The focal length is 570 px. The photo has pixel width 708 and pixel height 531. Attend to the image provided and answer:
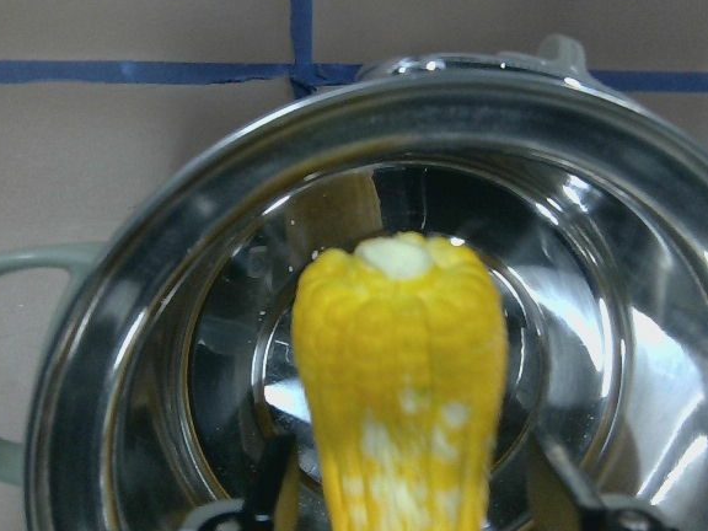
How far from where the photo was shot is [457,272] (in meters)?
0.19

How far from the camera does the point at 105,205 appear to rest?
26.9cm

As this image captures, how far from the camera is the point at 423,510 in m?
0.20

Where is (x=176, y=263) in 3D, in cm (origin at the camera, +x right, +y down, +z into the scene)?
(-5.2, -0.1, 16.8)

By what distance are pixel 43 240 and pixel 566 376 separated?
24.9 cm

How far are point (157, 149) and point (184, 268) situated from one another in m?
0.11

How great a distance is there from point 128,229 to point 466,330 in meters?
0.11

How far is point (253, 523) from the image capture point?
0.366 feet

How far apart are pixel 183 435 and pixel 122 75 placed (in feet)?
0.53

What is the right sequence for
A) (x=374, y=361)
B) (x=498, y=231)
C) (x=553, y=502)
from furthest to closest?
1. (x=498, y=231)
2. (x=374, y=361)
3. (x=553, y=502)

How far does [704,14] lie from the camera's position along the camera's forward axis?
27.0cm

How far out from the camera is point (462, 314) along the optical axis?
18.7 centimetres

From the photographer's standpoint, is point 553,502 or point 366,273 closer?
point 553,502

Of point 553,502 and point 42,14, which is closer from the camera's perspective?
point 553,502

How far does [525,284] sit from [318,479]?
0.406ft

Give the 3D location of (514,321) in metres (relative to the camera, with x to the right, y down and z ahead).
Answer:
(0.072, 0.025, 0.255)

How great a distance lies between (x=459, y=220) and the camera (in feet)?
0.80

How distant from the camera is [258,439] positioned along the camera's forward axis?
257mm

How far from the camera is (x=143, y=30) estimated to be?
25.5cm

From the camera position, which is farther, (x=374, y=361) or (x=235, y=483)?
(x=235, y=483)

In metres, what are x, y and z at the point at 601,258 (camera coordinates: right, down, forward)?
(0.103, -0.003, 0.235)

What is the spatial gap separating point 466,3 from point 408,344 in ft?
0.56

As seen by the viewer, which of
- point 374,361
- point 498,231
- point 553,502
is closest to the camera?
point 553,502
